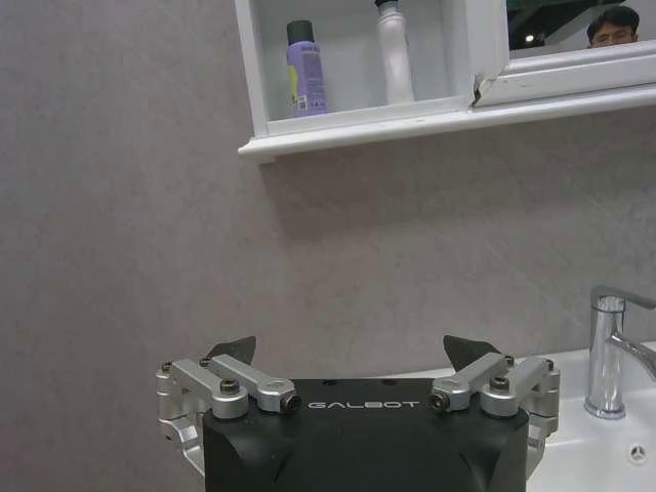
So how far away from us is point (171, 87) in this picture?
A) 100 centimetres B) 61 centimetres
B)
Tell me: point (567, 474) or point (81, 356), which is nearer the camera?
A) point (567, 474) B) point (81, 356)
A)
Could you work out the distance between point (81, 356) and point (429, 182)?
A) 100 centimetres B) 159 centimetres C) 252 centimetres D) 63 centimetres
D)
